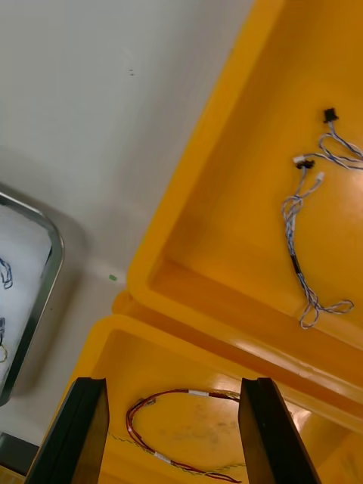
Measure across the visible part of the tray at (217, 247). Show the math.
True size ≈ 23.0 cm
Edge pixels: (245, 24), (245, 351)
Size in the image = 351 − 24 = 327 px
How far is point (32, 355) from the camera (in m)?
0.348
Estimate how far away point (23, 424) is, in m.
0.386
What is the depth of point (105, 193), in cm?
28.1
